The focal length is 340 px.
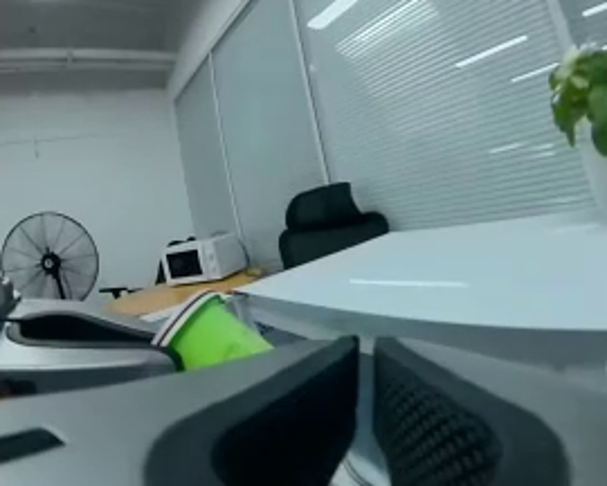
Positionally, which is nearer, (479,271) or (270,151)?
(479,271)

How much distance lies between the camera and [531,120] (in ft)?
2.395

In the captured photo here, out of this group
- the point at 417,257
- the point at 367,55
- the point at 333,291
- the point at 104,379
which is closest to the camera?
the point at 104,379

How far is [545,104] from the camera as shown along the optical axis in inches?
27.06

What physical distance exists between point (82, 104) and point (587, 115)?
3689 millimetres

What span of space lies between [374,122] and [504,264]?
1.087m

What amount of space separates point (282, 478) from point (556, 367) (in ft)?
0.374

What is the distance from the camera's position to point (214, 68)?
219.2cm

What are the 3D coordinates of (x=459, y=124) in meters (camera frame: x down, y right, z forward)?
(-0.350, 0.470, 0.908)

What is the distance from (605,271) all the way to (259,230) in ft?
6.695

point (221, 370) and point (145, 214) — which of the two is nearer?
point (221, 370)

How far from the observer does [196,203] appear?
9.869ft

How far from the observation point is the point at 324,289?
0.282 meters

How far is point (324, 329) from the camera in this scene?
0.823 feet

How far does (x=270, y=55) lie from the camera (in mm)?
1615

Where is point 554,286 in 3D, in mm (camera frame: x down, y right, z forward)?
(27, 123, 143)

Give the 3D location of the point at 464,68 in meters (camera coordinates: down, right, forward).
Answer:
(-0.511, 0.469, 0.837)

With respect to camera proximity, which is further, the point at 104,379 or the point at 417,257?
the point at 417,257

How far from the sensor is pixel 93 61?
258.4cm

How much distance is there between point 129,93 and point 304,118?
2409mm

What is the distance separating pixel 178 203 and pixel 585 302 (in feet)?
10.927

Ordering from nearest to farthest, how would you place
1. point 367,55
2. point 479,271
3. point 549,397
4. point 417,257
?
1. point 549,397
2. point 479,271
3. point 417,257
4. point 367,55

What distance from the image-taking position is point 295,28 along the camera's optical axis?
1401 mm
